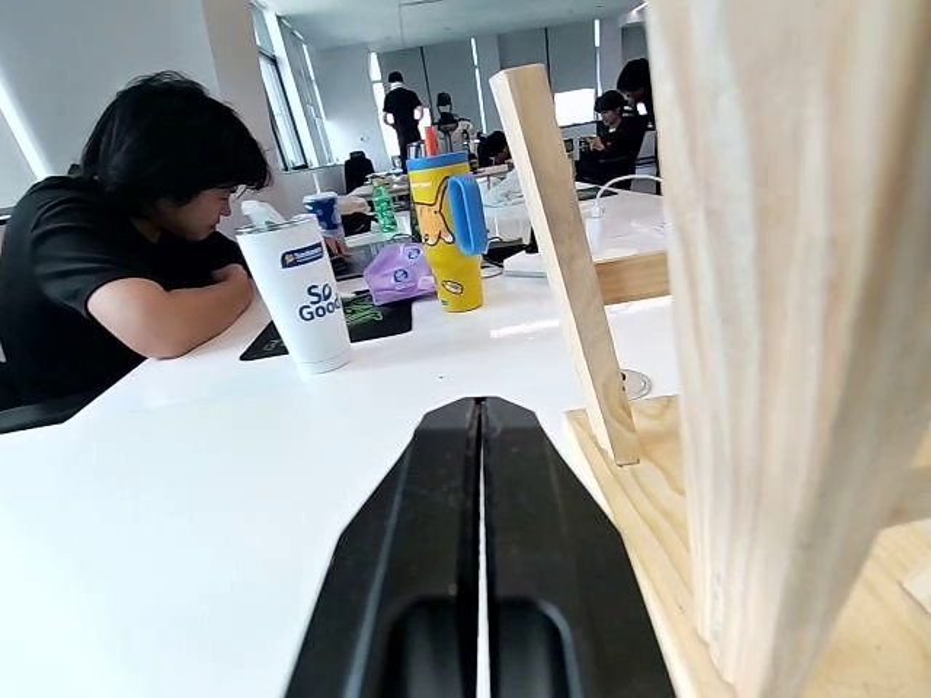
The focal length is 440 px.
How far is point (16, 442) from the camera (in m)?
0.47
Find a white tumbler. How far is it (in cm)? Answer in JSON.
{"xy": [285, 253], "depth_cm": 45.8}
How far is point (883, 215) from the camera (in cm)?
6.2
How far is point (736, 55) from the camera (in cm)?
6.7
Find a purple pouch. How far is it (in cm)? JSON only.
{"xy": [399, 275], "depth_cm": 71.5}
